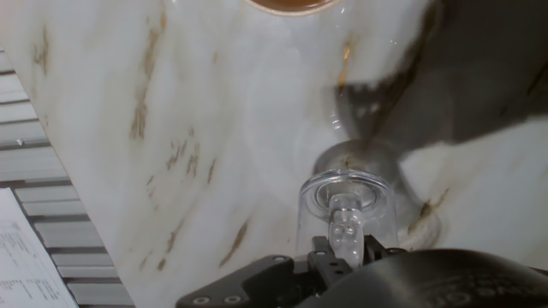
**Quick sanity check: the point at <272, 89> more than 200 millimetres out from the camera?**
yes

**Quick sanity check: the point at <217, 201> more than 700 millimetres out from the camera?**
no

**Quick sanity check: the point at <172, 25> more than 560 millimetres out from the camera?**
no

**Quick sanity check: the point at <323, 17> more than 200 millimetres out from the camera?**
yes

